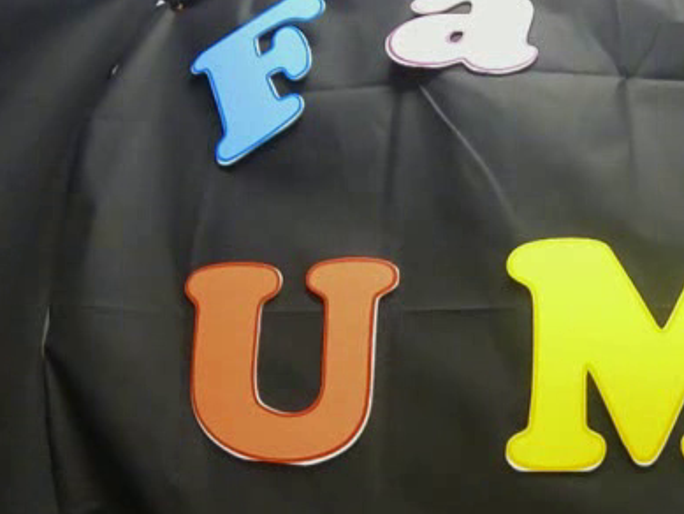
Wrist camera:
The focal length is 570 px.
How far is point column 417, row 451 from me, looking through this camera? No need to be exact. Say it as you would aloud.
fifty-eight centimetres

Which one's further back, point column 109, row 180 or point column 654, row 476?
point column 109, row 180

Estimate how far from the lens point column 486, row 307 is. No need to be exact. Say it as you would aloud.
sixty centimetres

